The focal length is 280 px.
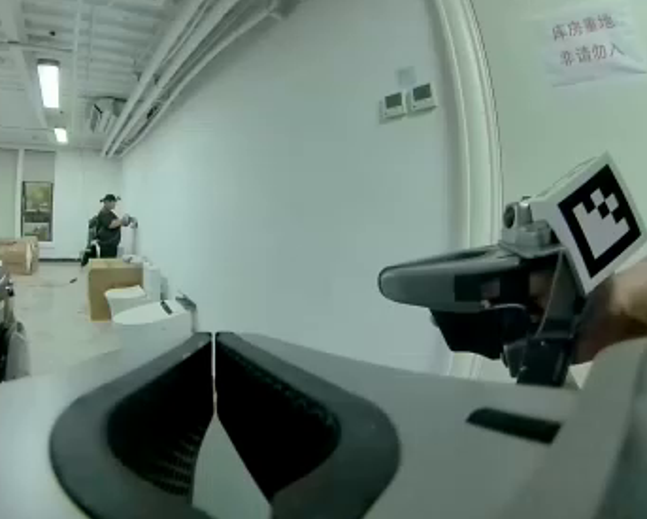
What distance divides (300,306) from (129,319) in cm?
150.3

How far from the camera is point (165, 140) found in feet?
9.036

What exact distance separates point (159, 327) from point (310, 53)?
217.2 cm

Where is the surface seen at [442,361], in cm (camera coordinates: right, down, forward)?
(41.0, 34.4, 101.9)

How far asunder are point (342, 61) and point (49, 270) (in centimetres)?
547.6

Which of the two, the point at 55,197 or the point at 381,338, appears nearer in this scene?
the point at 381,338

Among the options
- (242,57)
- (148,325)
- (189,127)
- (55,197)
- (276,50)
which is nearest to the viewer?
(276,50)

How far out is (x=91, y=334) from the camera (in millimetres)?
2281

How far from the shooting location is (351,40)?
1068 mm

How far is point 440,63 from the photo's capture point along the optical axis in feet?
2.871

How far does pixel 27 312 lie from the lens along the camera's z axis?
2.187 meters

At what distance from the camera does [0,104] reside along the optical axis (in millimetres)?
1828

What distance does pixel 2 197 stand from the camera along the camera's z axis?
2545 millimetres

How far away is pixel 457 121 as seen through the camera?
0.892 metres

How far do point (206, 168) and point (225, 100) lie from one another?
0.576 metres

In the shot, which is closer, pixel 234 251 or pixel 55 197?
pixel 234 251

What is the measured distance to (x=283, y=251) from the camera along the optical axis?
4.985ft

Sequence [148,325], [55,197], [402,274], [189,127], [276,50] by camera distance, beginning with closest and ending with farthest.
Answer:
[402,274]
[276,50]
[148,325]
[189,127]
[55,197]

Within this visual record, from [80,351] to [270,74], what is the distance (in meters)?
2.783

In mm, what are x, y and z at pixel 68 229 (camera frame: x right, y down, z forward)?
(-4164, -335, 3477)

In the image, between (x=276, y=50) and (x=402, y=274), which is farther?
(x=276, y=50)

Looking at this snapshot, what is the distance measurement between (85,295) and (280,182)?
3.643 meters

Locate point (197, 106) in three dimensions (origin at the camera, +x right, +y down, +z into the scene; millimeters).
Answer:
(-1063, -1374, 2133)
